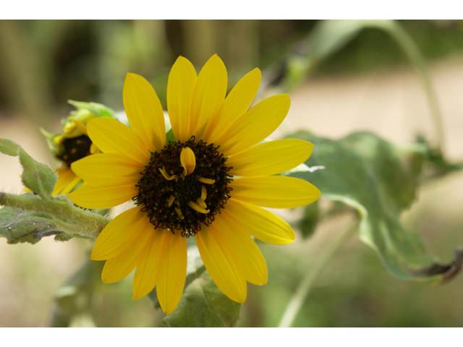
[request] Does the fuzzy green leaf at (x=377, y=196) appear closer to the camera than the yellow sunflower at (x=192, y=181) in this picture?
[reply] No
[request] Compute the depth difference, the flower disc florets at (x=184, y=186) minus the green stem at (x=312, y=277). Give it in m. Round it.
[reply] About -0.06m
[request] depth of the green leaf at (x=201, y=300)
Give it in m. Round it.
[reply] About 0.15m
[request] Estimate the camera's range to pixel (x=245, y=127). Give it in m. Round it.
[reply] About 0.15m
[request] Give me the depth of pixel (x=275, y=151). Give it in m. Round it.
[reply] About 0.15m
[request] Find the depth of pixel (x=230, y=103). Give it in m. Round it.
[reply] About 0.15m
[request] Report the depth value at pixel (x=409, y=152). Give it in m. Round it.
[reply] About 0.22m
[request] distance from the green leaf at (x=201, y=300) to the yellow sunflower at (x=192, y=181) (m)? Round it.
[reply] About 0.04m
